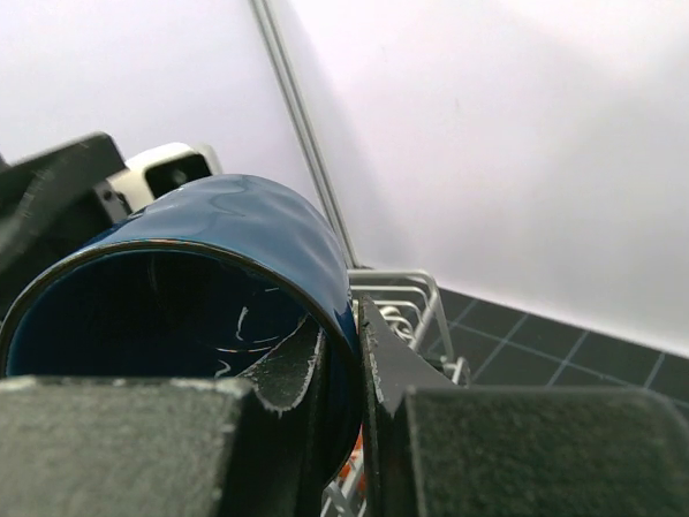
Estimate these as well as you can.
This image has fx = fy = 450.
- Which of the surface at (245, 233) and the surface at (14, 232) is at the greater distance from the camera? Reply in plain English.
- Ranking the surface at (245, 233) and the surface at (14, 232) by depth, the farther comes out as the surface at (14, 232).
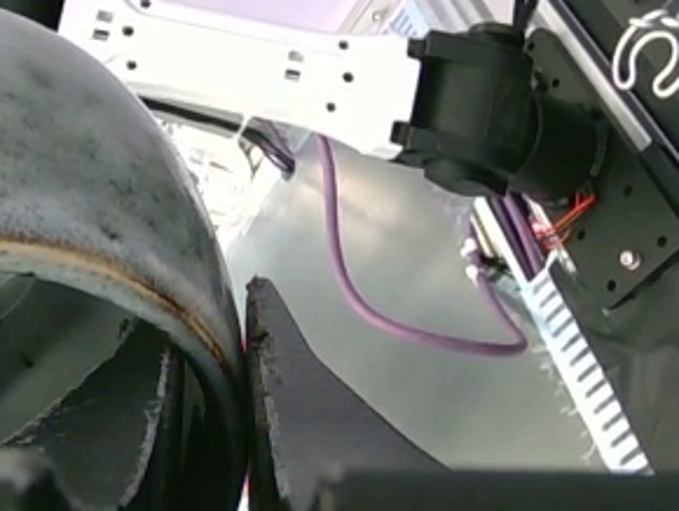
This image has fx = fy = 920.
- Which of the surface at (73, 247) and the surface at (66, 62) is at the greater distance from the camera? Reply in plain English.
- Ranking the surface at (73, 247) and the surface at (66, 62) by depth, the farther comes out as the surface at (66, 62).
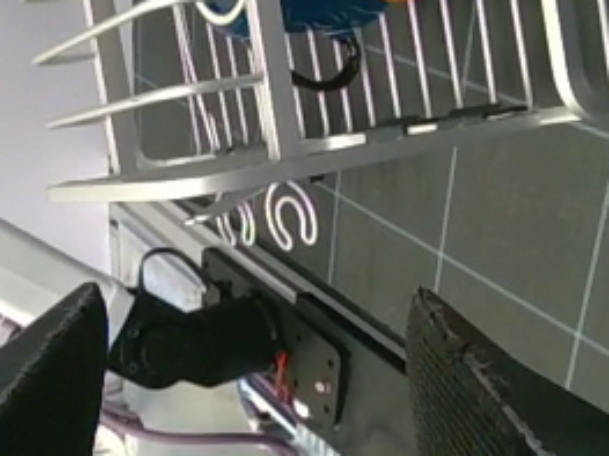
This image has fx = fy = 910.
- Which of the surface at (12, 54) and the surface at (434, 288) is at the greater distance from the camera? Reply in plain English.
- Ranking the surface at (12, 54) and the surface at (434, 288) by depth, the farther comes out as the surface at (12, 54).
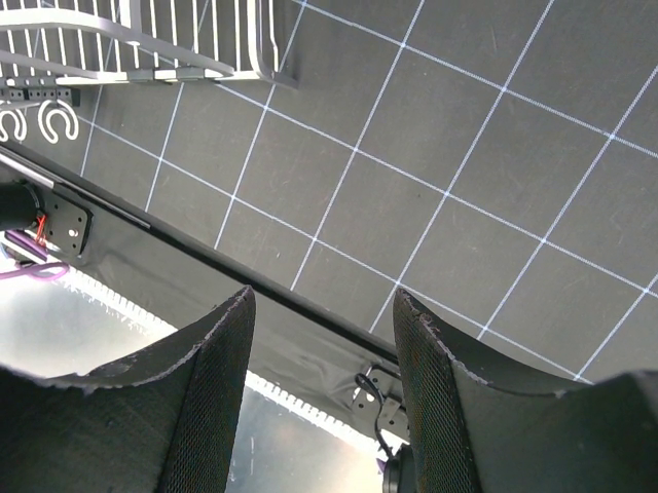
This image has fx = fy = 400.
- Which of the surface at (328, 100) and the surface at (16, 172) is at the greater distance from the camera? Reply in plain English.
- Ranking the surface at (328, 100) and the surface at (16, 172) by depth, the farther comes out as the surface at (16, 172).
